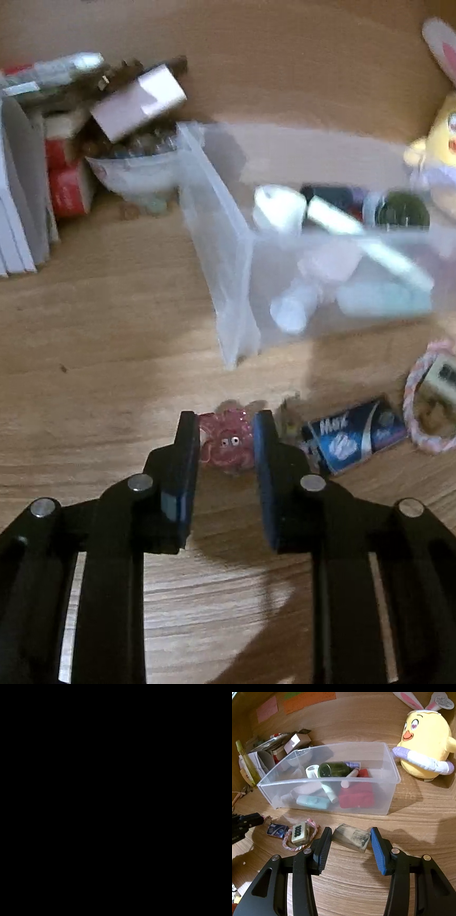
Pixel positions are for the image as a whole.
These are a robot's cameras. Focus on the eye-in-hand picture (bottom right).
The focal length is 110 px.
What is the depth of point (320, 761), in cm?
28.5
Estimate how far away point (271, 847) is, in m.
0.152
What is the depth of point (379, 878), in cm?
11.2
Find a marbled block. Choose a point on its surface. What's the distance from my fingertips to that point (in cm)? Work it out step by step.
Where the fingertips would meet: at (351, 833), depth ≈ 12.9 cm
Marbled block: at (351, 838), depth ≈ 11.3 cm
Ahead = object depth - fingertip depth = 11.3 - 12.9 = -1.6 cm
Right of the fingertips ≈ 0.0 cm
Down from the fingertips ≈ 0.1 cm
Total distance = √(ahead² + right² + down²) = √((-1.6)² + 0.0² + 0.1²) = 1.6 cm
